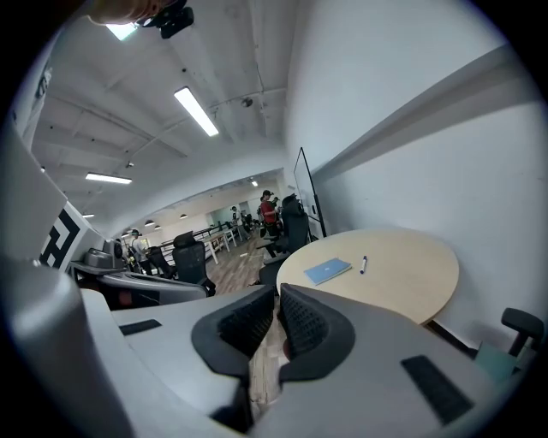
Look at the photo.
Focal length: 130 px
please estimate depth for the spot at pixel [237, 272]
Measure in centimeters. The spot at pixel [237, 272] sits about 269.8cm away.
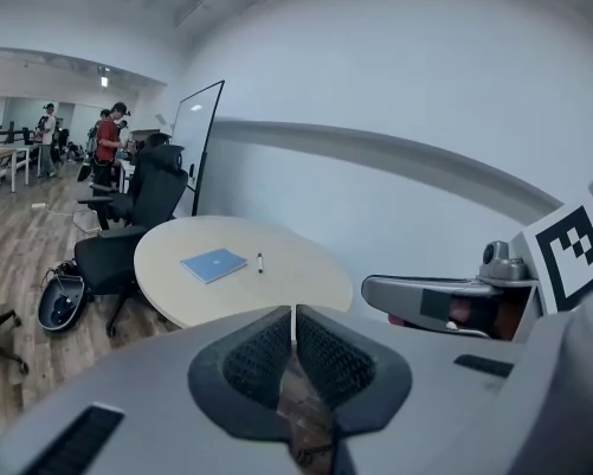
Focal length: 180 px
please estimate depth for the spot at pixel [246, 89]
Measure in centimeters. The spot at pixel [246, 89] sits about 132.3cm away.
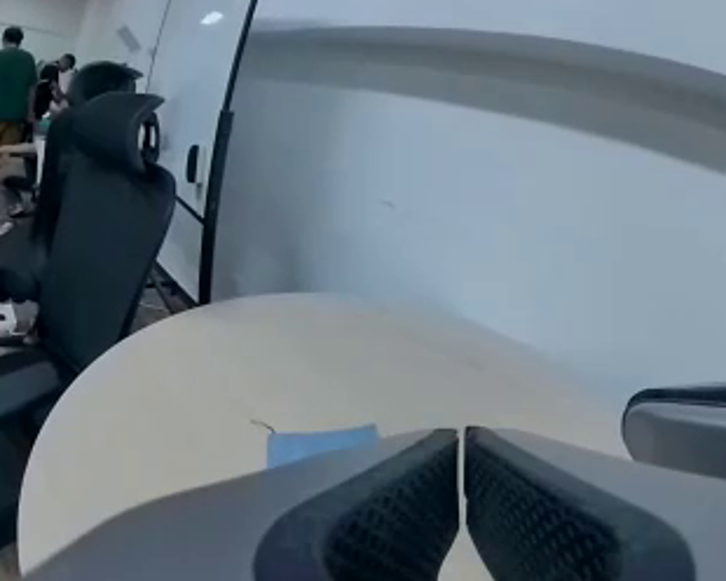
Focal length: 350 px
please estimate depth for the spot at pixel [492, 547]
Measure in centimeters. The spot at pixel [492, 547] sits about 8.7cm away.
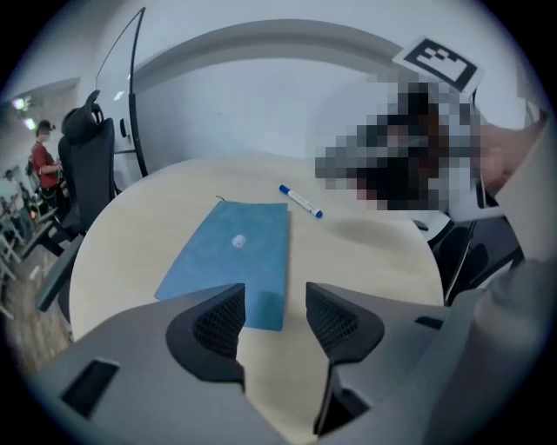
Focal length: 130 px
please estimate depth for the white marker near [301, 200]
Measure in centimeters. The white marker near [301, 200] sits about 31.2cm away.
